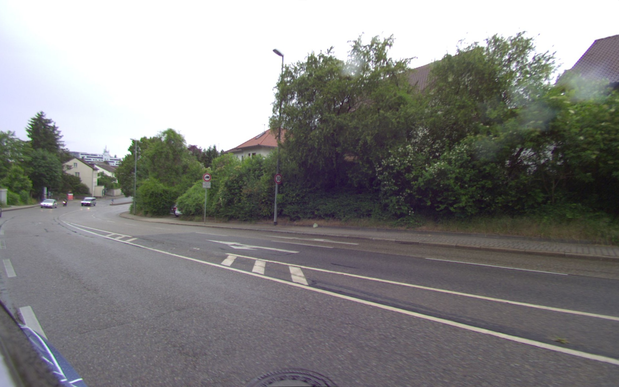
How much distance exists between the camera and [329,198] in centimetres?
1849

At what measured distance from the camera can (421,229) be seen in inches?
547

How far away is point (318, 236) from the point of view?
14.9 m

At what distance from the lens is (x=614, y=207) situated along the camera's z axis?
36.2 feet

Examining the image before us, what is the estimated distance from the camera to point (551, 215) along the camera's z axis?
37.2 ft

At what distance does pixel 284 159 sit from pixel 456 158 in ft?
28.5

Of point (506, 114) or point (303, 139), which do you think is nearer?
point (506, 114)

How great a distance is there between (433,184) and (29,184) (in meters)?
75.5

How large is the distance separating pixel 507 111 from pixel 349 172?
7.30 m

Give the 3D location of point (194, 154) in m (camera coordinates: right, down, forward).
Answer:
(-17.51, -5.82, 51.09)

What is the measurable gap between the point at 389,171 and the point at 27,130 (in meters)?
95.6

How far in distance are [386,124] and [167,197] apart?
30.1m

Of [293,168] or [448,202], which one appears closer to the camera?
[448,202]

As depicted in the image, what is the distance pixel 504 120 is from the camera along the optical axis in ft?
40.0

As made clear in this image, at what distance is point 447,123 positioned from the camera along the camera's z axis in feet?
43.9

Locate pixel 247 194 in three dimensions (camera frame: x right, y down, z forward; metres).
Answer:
(-3.80, 0.17, 21.33)

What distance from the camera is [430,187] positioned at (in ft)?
44.9

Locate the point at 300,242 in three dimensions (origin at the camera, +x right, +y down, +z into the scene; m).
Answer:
(-0.17, 1.91, 12.74)

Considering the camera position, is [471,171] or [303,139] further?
[303,139]

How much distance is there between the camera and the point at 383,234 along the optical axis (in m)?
14.4

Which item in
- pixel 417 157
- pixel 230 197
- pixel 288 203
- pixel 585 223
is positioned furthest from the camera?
pixel 230 197

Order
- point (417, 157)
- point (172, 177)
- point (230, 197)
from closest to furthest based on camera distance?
point (417, 157) → point (230, 197) → point (172, 177)

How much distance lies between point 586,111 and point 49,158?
9152 centimetres
